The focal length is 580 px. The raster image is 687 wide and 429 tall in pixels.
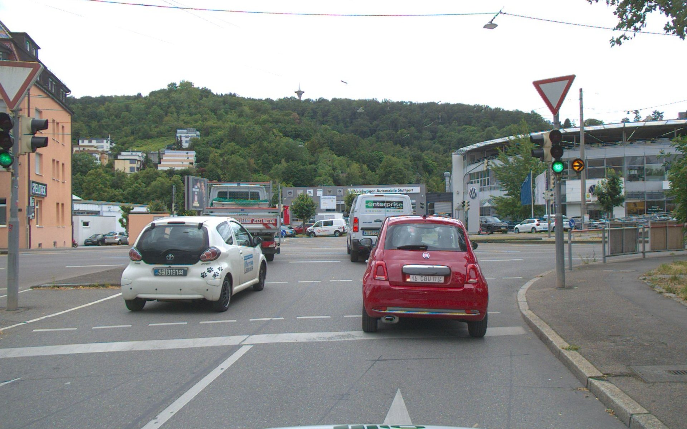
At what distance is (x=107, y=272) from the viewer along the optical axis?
1403 centimetres

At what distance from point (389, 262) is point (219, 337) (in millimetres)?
2303

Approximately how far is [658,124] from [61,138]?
69.5m

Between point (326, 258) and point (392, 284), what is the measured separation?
38.9 ft

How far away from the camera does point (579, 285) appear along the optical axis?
1164 cm

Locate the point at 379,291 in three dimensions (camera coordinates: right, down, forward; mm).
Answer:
(369, 918, 6927)

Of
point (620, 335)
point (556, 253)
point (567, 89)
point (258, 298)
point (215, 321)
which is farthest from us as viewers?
point (556, 253)

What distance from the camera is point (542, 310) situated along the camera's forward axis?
29.7 feet

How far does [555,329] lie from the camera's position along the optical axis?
7294mm

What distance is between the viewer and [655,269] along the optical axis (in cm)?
1361

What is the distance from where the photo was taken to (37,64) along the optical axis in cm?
923

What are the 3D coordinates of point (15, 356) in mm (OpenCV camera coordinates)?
(-3642, 1518, 6300)

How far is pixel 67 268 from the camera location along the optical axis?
15.7 m

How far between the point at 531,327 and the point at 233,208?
1136 cm

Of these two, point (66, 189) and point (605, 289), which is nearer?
point (605, 289)

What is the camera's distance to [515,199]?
246ft

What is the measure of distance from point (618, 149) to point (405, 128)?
191 feet

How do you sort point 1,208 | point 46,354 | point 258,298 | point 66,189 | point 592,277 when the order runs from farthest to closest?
1. point 66,189
2. point 1,208
3. point 592,277
4. point 258,298
5. point 46,354

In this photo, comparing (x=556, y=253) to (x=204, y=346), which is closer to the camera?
(x=204, y=346)

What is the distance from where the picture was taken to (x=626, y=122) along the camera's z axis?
248ft

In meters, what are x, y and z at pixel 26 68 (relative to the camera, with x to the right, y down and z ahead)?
(-5.16, -2.18, 9.25)

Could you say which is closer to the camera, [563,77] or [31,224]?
[563,77]

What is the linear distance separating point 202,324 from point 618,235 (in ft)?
43.9
